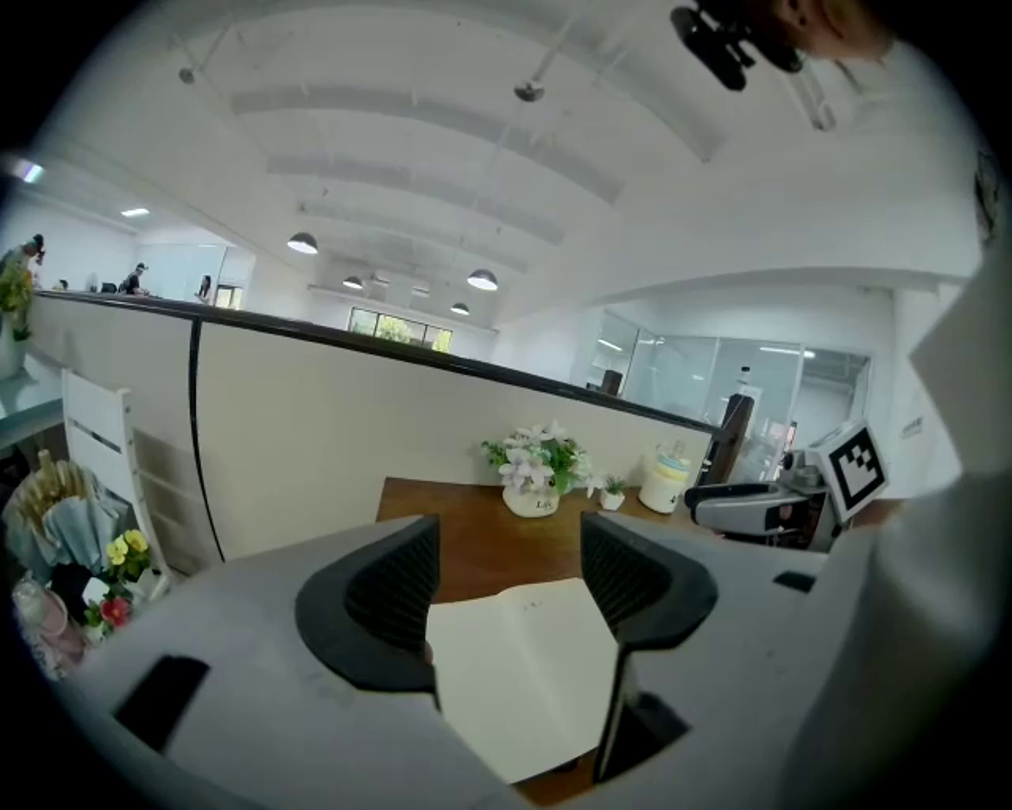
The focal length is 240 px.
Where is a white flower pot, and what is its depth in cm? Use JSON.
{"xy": [543, 502], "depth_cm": 47.2}
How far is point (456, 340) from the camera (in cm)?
553.9
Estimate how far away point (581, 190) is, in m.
2.553
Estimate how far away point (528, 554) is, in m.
0.363
